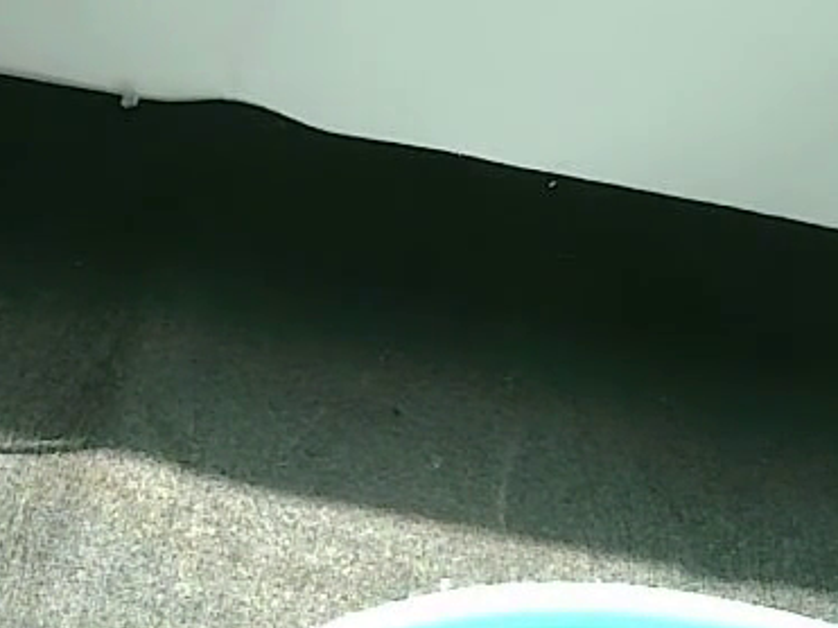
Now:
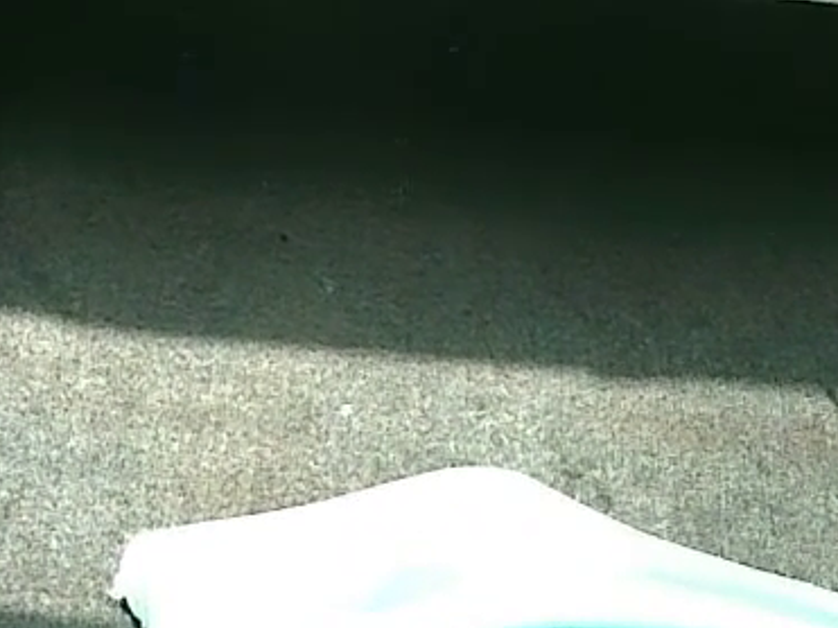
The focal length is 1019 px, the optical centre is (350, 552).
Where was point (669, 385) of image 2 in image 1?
[760, 590]
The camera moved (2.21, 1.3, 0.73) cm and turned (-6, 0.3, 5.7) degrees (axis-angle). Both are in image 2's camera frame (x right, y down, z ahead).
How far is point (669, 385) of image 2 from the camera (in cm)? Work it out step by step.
In image 1: (760, 590)
Lens distortion: small
Without the rotation = (760, 590) rotated by (6, -0.3, -5.7) degrees = (752, 443)
Parallax in x = 752 − 669 = 83 px
Pixels from centre = 752 − 350 = 402 px
Depth = (focal length × move right − pixels from centre × move ahead) / parallax = (1019 × 2.21 − 402 × 0.73) / 83 = (2251.99 − 293.46) / 83 = 1958.53 / 83 = 23.6 cm
